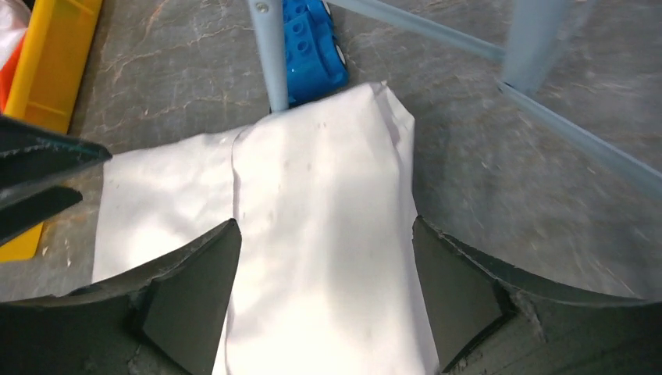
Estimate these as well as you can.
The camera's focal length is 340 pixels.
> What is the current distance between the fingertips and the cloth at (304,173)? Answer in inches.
2.6 in
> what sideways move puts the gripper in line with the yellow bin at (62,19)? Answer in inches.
left by 11.5 in
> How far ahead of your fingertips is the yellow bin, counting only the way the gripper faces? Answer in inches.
11.6 in
